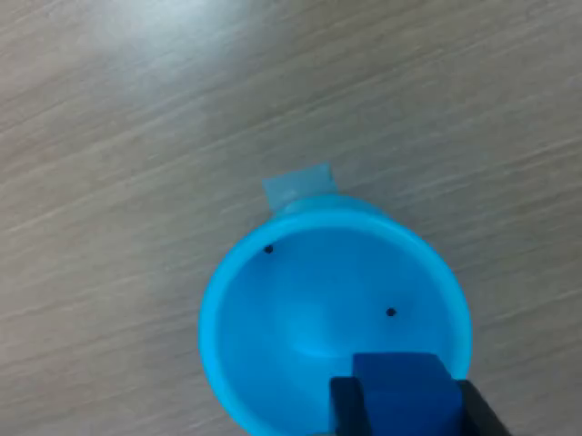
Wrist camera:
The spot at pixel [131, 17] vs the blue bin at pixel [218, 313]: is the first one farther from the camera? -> yes
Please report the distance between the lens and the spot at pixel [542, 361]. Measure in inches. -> ~11.0 inches
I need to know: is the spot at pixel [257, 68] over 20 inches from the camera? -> no
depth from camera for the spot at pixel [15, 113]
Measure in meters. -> ~0.266 meters
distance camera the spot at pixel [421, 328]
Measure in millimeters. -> ~244 millimeters
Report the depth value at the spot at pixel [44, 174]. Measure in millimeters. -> ~272 millimeters
